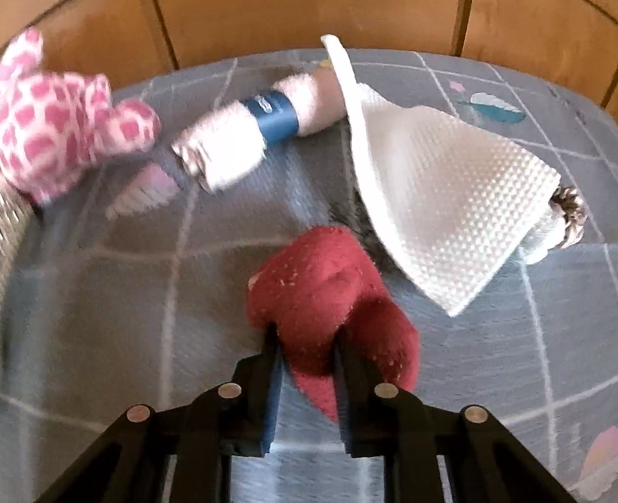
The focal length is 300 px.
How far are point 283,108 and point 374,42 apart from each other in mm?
240

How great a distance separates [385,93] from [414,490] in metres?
0.27

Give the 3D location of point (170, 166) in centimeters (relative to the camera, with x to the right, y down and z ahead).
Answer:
(-10.3, -6.4, 20.2)

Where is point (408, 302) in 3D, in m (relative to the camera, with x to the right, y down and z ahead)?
(0.050, 0.025, 0.143)

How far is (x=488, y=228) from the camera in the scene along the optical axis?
0.411 feet

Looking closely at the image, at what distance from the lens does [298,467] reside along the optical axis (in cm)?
10.5

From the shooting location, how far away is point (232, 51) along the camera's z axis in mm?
308

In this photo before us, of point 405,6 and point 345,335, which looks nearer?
point 345,335

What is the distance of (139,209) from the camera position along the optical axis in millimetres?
182

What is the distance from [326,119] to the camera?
0.626ft

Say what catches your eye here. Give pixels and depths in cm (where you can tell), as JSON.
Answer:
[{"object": "white textured cloth", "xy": [440, 201], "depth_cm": 14.2}, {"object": "pink spotted plush", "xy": [55, 118]}, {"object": "grey checked cloth", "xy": [118, 303], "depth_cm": 14.8}, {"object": "blue band", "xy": [277, 115]}]

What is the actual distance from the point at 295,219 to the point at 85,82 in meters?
0.22

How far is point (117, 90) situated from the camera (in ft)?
0.97

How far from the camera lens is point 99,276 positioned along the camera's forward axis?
157mm

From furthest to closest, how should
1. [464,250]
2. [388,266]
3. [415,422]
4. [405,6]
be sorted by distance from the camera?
[405,6] → [388,266] → [464,250] → [415,422]

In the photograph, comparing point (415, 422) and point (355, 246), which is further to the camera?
point (355, 246)

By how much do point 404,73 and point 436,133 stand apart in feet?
0.50

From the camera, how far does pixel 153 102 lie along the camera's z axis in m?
0.25
